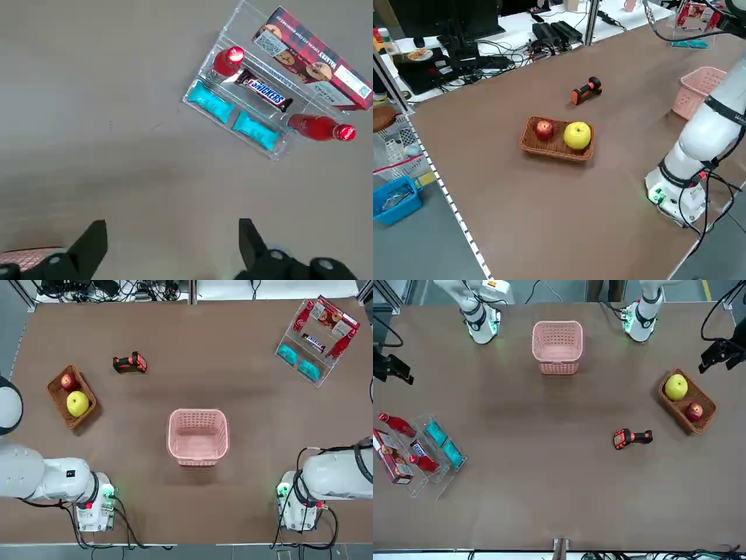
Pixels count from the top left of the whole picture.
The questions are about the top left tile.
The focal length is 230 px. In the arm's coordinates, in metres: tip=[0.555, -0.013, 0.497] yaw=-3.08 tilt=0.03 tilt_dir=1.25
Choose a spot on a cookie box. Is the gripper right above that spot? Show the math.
Cookie box: at (317, 58)
Spot straight below the gripper: (186, 135)
Error right in the picture ≈ 0.231 m
Error up in the picture ≈ 0.158 m
Picture right, in the arm's axes = (cos(yaw), sin(yaw)) = (cos(-3.08), sin(-3.08)) = (-0.998, -0.062)
Picture up, in the arm's axes = (-sin(yaw), cos(yaw)) = (0.062, -0.998)
Move = error right × picture right + error up × picture up = 0.231 × (-0.998, -0.062) + 0.158 × (0.062, -0.998) = (-0.221, -0.172) m
New position = tip + move = (0.555, -0.013) + (-0.221, -0.172) = (0.334, -0.185) m
Distance to move = √((-0.221)² + (-0.172)²) = 0.280 m
Lined up (within 0.02 m)? 0.280 ≥ 0.02, so no
